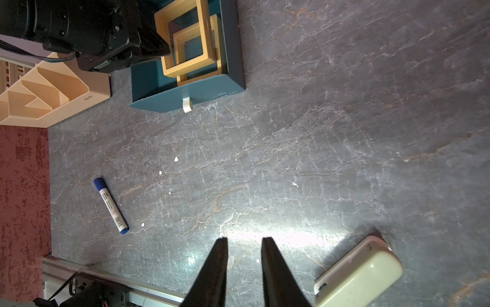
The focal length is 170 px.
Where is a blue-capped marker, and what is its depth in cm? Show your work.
Position in the image: (111, 206)
Edge pixels: (97, 178), (125, 233)
Size in the image = sqrt((125 - 97)**2 + (233 - 178)**2) = 62 px
Real size ~ 14.4 cm
Depth = focal length * real size / size in the image = 170 * 14.4 / 62 = 39.5 cm
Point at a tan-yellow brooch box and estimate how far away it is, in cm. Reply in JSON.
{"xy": [190, 68], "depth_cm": 26.2}
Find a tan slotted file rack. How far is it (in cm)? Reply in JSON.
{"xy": [47, 90], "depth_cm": 42.0}
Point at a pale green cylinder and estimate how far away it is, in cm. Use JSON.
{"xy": [357, 274], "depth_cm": 18.1}
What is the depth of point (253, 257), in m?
0.266
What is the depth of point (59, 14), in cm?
14.5
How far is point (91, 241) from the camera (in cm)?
43.4
